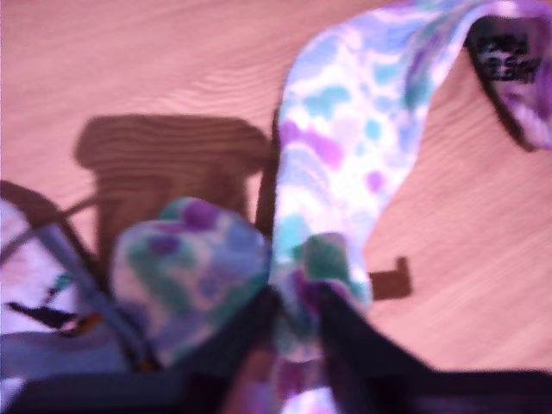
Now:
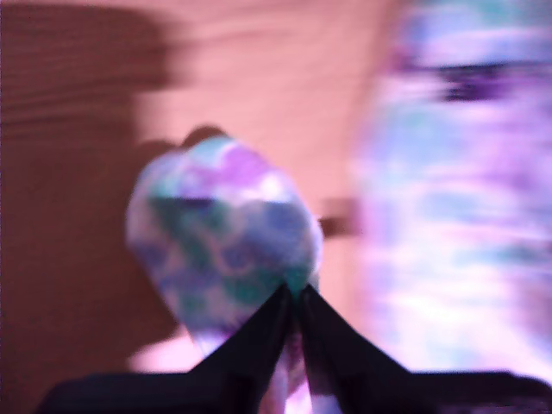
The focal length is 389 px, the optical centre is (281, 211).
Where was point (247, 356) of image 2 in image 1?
on the gripper
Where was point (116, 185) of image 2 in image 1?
hidden
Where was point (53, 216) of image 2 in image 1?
hidden
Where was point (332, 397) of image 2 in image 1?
on the gripper
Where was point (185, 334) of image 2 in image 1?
hidden
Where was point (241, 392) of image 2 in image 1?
on the gripper
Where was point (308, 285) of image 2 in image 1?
on the gripper
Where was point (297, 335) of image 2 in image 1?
on the gripper
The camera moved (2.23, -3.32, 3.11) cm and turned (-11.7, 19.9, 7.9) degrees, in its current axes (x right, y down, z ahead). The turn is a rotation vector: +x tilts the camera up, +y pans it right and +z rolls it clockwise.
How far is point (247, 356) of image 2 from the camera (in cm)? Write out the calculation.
In image 1: it moves with the camera, so can't triangulate
Depth by eye ~ 8.6 cm
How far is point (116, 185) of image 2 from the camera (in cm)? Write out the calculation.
In image 1: hidden, so can't triangulate
Depth by eye ~ 16.2 cm
